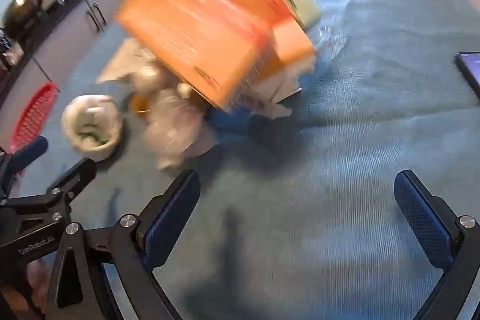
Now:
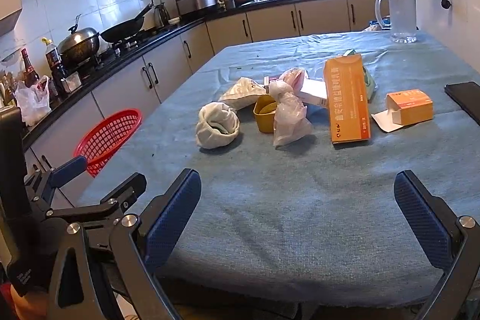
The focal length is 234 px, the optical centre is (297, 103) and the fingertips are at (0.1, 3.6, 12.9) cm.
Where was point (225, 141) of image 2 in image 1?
[100, 155]
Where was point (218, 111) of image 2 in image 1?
[84, 112]
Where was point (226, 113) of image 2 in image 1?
[97, 111]
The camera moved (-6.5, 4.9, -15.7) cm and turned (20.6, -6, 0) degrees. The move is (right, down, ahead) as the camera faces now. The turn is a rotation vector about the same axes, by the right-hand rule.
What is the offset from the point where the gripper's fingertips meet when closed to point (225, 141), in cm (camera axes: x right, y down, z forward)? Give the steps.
Match in image 1: (100, 155)
Lens distortion: too large to triangulate
Depth by eye ≈ 29.8 cm
Right of the camera ≈ -9.5 cm
Down from the camera ≈ 5.1 cm
From the fingertips = (right, down, depth) - fingertips = (-9.5, 5.1, 29.8) - (0.1, 3.6, 12.9) = (-9.6, 1.5, 16.9) cm
Is that point where the fingertips would close? no
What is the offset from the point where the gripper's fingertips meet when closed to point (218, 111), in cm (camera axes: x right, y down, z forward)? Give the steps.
Match in image 1: (84, 112)
Lens distortion: too large to triangulate
Depth by eye ≈ 30.4 cm
Right of the camera ≈ -10.7 cm
Down from the camera ≈ 1.2 cm
From the fingertips = (right, down, depth) - fingertips = (-10.7, 1.2, 30.4) - (0.1, 3.6, 12.9) = (-10.8, -2.4, 17.5) cm
Is that point where the fingertips would close? no
